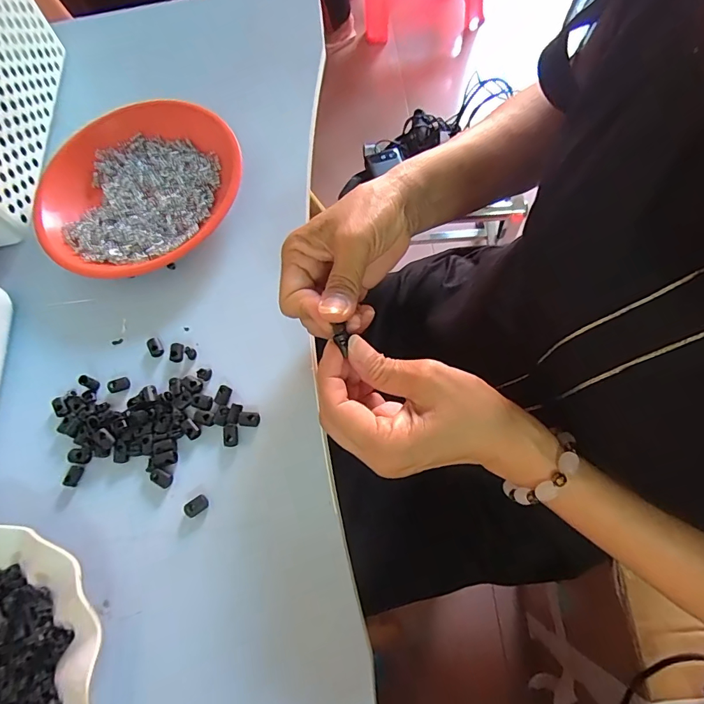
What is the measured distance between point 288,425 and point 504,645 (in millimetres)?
754

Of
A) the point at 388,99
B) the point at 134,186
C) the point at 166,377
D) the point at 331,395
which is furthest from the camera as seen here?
the point at 388,99

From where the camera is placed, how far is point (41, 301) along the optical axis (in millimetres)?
381

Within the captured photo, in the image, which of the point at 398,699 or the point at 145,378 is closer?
the point at 145,378

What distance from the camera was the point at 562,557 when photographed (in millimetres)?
444

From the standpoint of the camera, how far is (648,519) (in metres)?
0.246

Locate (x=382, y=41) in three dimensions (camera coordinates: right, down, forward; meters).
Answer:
(0.102, -1.027, 1.391)

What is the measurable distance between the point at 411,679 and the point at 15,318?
0.851 metres

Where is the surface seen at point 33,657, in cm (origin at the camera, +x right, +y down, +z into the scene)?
(-19.6, 18.8, 25.9)

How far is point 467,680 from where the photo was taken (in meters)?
0.766

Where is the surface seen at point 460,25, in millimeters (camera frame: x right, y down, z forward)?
(348, -1051, 1355)

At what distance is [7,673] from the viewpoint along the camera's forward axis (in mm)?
257

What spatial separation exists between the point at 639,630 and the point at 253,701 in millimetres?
414

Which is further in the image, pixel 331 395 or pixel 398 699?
pixel 398 699

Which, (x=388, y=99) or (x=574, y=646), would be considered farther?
(x=388, y=99)

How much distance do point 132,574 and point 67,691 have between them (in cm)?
6.6

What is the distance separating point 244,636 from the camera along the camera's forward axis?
271 millimetres

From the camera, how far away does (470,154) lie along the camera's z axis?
12.34 inches

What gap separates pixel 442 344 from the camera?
0.440 m

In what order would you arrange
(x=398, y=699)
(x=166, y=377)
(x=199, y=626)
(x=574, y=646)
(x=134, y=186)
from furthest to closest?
(x=398, y=699), (x=574, y=646), (x=134, y=186), (x=166, y=377), (x=199, y=626)

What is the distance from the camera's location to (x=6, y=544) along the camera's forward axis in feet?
0.946

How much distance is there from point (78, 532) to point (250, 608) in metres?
0.136

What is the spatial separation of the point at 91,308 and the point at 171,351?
9.8cm
